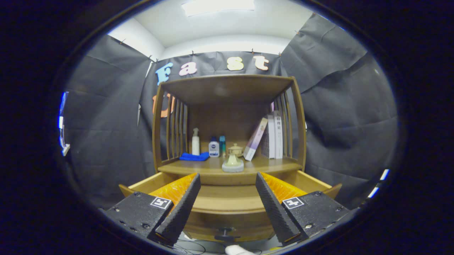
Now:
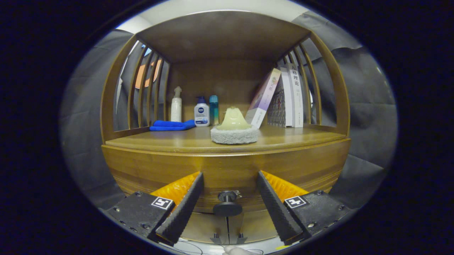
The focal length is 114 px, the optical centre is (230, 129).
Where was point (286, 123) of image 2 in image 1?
[270, 156]
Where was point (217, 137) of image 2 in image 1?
[225, 169]
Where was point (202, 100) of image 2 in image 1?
[214, 139]
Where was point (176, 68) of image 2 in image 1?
[193, 110]
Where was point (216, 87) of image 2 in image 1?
[223, 127]
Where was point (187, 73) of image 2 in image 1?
[202, 115]
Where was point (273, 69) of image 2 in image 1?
[262, 118]
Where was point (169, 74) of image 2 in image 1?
[188, 115]
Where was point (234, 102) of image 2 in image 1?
[236, 140]
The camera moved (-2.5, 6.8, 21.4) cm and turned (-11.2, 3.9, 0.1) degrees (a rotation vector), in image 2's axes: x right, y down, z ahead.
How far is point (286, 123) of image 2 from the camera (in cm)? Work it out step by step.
Same point in image 1: (270, 156)
Lens distortion: too large to triangulate
Estimated depth ≈ 33.6 cm
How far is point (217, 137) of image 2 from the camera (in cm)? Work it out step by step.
Same point in image 1: (225, 169)
Lens distortion: too large to triangulate
Estimated depth ≈ 16.3 cm
